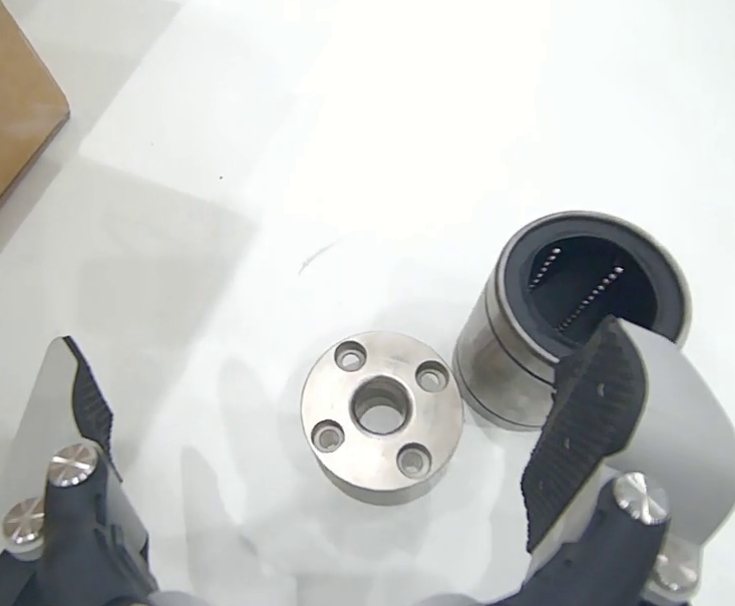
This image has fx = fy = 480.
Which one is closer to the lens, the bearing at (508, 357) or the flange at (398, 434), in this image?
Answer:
Looking at the bearing at (508, 357) and the flange at (398, 434), what sits nearer the lens is the bearing.
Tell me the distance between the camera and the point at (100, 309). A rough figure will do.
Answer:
The distance from the camera to the point at (100, 309) is 207 mm.
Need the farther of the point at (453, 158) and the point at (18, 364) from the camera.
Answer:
Of the point at (453, 158) and the point at (18, 364), the more distant from the viewpoint is the point at (453, 158).
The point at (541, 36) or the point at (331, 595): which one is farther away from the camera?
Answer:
Measured from the camera, the farther of the point at (541, 36) and the point at (331, 595) is the point at (541, 36).
